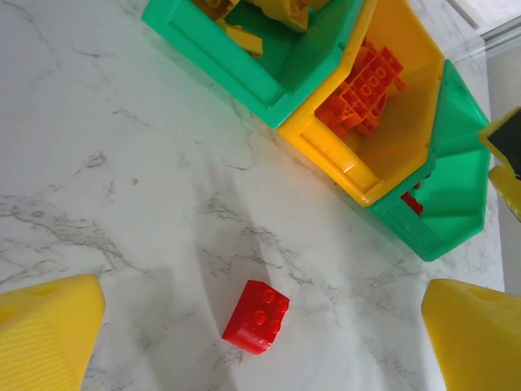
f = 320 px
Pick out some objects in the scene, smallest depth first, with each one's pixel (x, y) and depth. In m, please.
1. red toy brick: [255, 322], 0.225 m
2. yellow toy brick: [251, 43], 0.241 m
3. yellow toy brick: [502, 137], 0.251 m
4. green plastic bin: [292, 64], 0.274 m
5. yellow plastic bin: [367, 169], 0.282 m
6. orange toy brick: [358, 103], 0.292 m
7. red toy brick: [408, 198], 0.356 m
8. green plastic bin: [451, 186], 0.374 m

